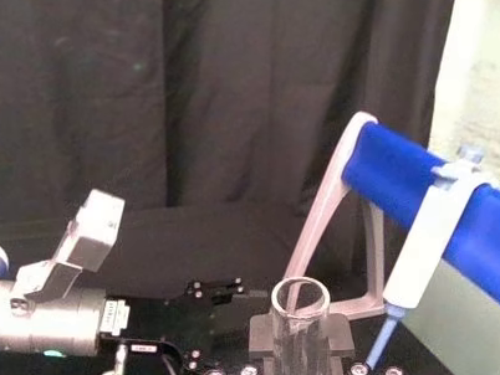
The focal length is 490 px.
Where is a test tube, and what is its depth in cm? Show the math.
Position in the image: (291, 345)
Opposite edges: (274, 353), (327, 353)
Apparent size = 327 - 274 = 53 px
True size: about 1.6 cm
Depth = focal length * true size / apparent size = 490 * 1.6 / 53 = 14.8 cm
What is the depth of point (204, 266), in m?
0.716
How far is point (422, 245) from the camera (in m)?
0.384
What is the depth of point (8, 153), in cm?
74.0
